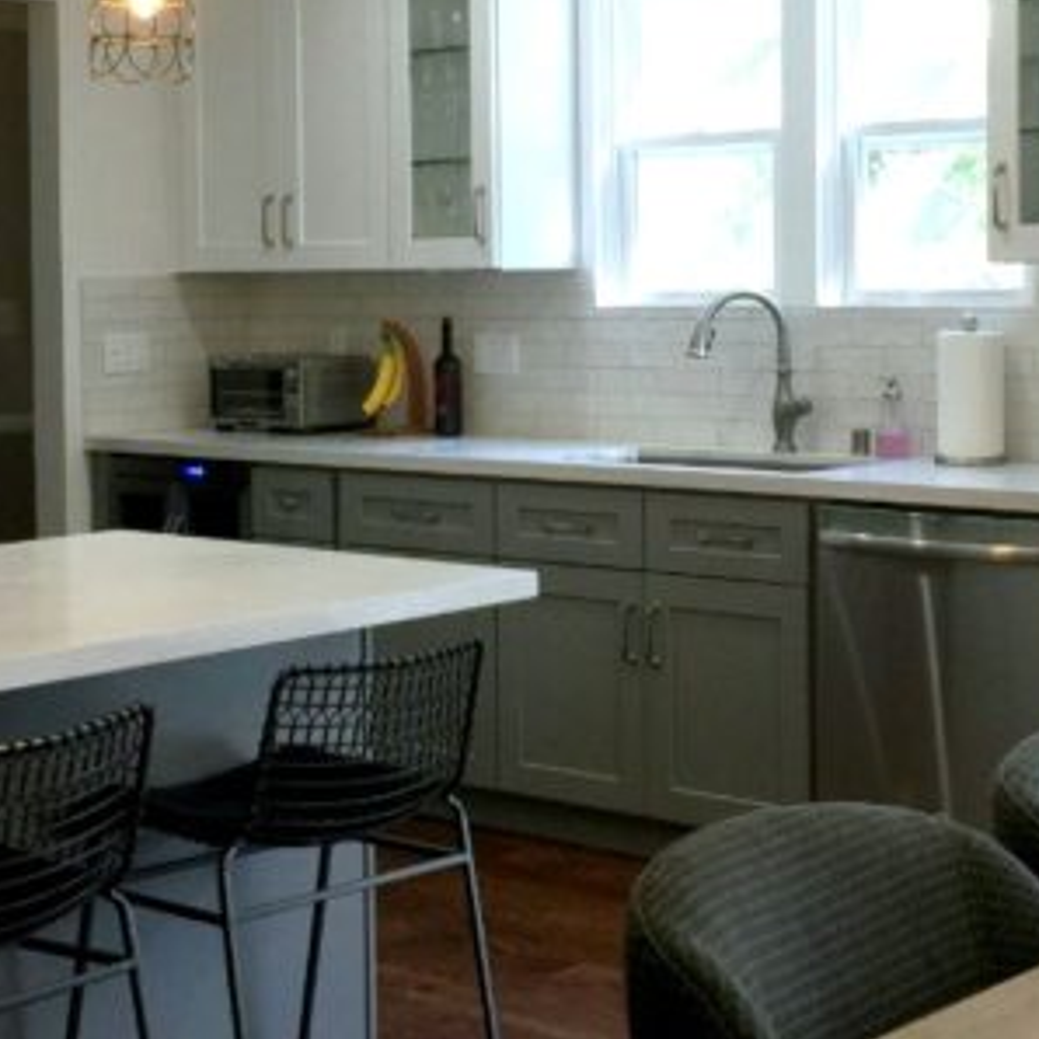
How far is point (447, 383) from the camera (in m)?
6.289
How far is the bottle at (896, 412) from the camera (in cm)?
548.0
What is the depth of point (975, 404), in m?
5.168
